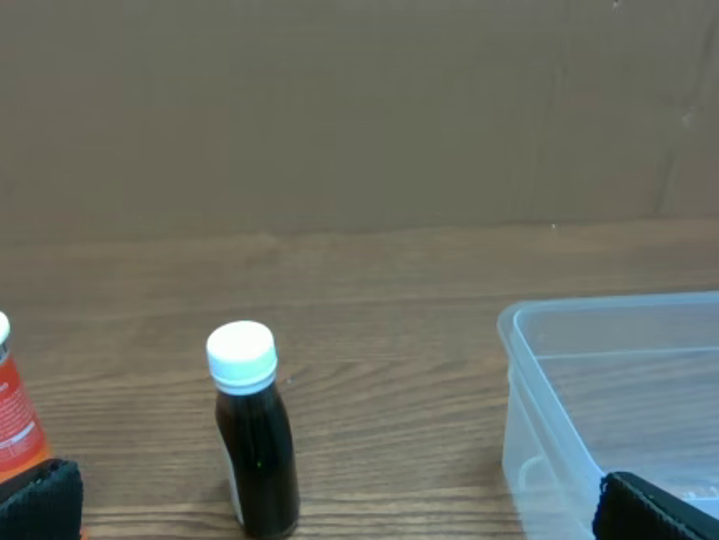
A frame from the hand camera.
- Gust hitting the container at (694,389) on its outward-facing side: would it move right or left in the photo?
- Left.
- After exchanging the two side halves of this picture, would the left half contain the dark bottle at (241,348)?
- No.
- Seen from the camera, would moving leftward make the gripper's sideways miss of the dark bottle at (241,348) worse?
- No.
